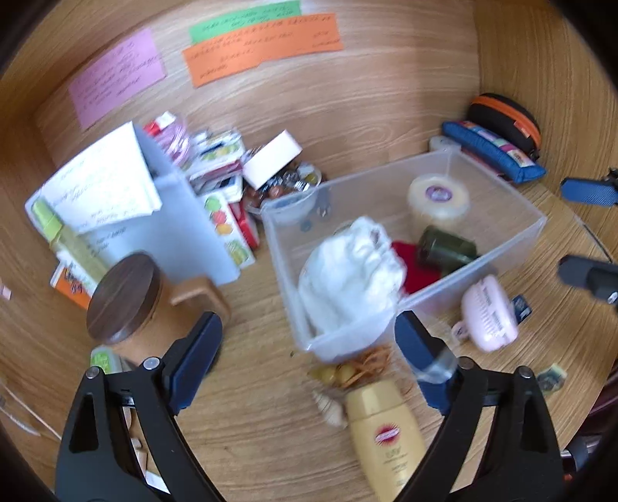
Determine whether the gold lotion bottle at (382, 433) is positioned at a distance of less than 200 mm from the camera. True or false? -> true
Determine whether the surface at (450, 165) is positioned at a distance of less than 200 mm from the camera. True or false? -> false
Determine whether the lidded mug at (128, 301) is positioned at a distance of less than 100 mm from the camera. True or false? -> false
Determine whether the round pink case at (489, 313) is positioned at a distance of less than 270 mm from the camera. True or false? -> true
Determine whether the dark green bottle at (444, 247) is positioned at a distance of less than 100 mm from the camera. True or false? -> false
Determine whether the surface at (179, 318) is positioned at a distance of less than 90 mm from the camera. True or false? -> false
